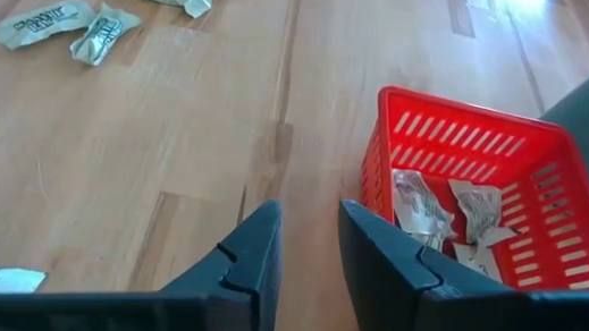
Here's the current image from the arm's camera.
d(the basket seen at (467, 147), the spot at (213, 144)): 14.8 cm
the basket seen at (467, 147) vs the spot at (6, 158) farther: the basket seen at (467, 147)
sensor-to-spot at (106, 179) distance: 19.2 cm
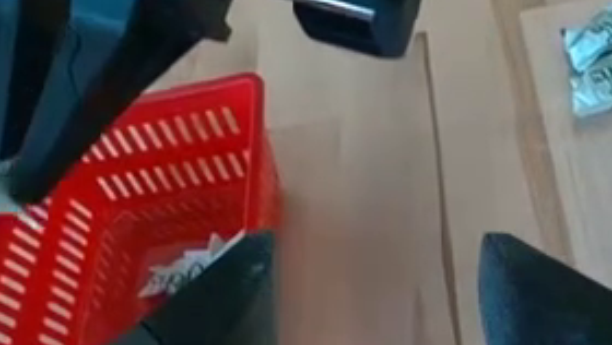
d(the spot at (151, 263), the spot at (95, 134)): 11.6 cm
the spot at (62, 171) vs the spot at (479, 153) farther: the spot at (479, 153)
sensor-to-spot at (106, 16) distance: 18.6 cm
